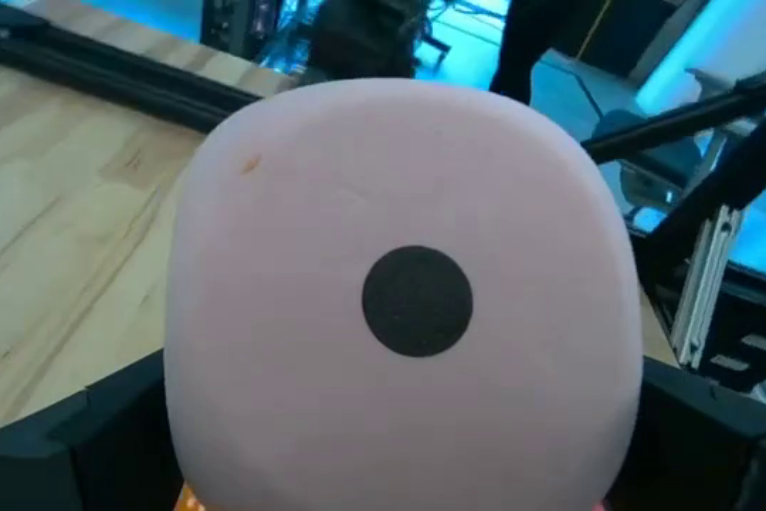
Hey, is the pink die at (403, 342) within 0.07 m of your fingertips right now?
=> yes
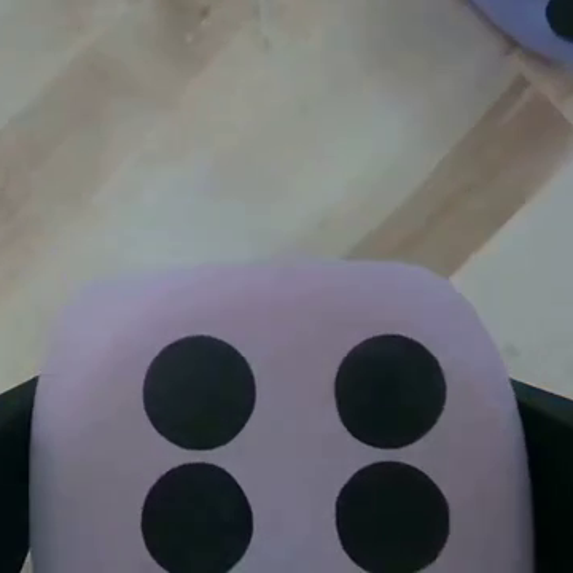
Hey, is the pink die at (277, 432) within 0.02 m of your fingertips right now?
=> no
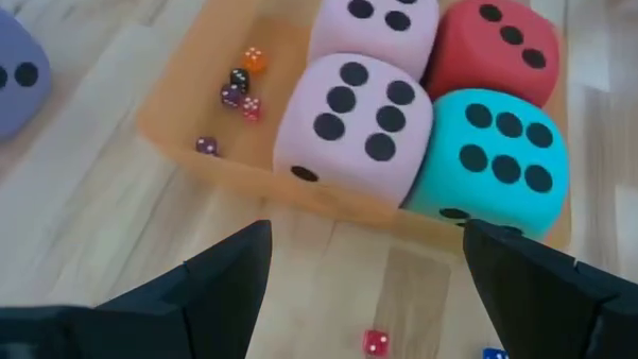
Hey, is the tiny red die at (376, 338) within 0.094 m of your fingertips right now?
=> no
